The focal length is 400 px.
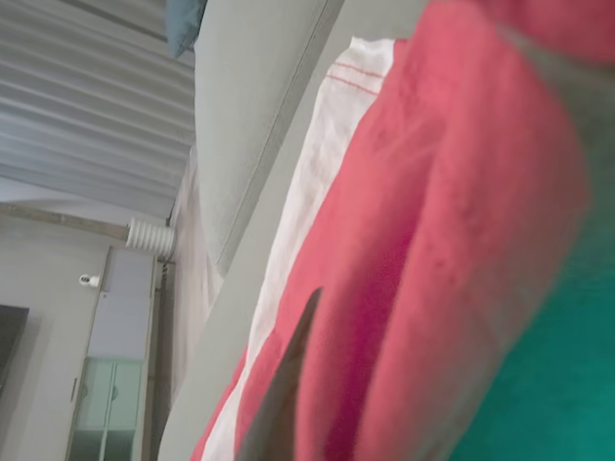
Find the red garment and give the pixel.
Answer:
[436, 227]

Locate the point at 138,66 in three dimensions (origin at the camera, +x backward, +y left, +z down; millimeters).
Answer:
(-3479, 1360, -1320)

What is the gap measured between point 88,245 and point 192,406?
3.549m

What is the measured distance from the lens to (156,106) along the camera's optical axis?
3685 mm

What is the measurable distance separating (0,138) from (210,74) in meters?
3.686

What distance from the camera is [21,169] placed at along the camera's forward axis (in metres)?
3.755

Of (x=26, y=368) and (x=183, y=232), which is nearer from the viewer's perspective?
(x=26, y=368)

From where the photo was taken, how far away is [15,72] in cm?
331.9

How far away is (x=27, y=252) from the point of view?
10.448ft

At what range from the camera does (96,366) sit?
2.331 metres

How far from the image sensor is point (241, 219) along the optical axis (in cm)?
58.0

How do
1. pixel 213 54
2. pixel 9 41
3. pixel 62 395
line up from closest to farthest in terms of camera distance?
1. pixel 213 54
2. pixel 62 395
3. pixel 9 41

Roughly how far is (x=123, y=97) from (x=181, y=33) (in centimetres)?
235.1

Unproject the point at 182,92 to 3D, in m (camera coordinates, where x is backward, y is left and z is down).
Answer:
(-3.663, 1.070, -1.175)

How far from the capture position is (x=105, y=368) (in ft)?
7.702

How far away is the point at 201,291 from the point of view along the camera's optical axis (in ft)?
7.408

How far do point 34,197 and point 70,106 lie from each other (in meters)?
0.893

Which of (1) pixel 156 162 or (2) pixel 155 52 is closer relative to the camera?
(2) pixel 155 52
